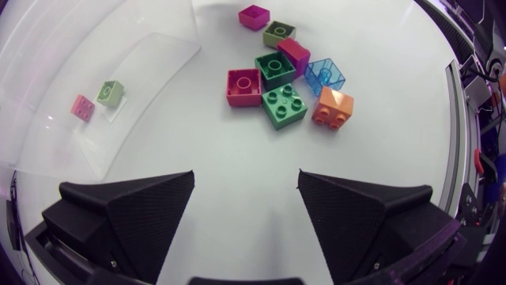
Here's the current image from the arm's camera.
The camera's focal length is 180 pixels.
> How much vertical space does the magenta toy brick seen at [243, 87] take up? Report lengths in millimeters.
The magenta toy brick seen at [243, 87] rises 22 mm from the tabletop.
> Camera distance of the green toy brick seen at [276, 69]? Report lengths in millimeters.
As far as I can tell, the green toy brick seen at [276, 69] is 169 mm from the camera.
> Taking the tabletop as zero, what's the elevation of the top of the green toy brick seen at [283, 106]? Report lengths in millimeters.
Measured up from the tabletop, the highest point of the green toy brick seen at [283, 106] is at 22 mm.
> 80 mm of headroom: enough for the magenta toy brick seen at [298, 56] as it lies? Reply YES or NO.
YES.
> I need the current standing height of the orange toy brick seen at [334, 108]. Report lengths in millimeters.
In this pose, the height of the orange toy brick seen at [334, 108] is 30 mm.
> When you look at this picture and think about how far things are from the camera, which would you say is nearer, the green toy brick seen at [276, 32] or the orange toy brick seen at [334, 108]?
Of the green toy brick seen at [276, 32] and the orange toy brick seen at [334, 108], the camera is closer to the orange toy brick.
